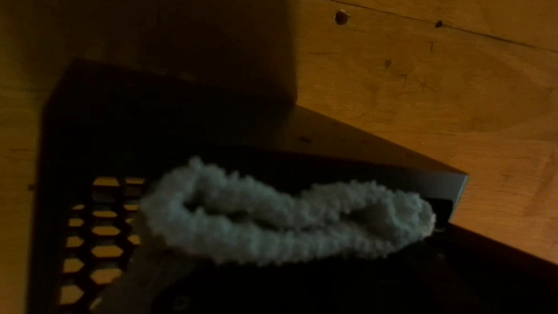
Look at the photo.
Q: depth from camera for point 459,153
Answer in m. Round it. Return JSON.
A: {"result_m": 0.28}
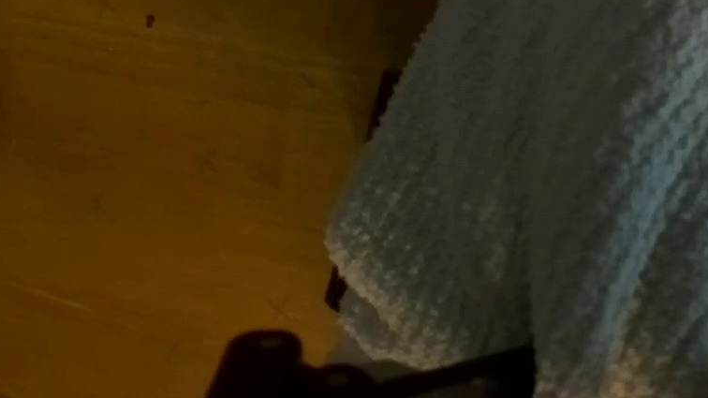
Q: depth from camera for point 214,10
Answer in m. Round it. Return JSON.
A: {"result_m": 0.35}
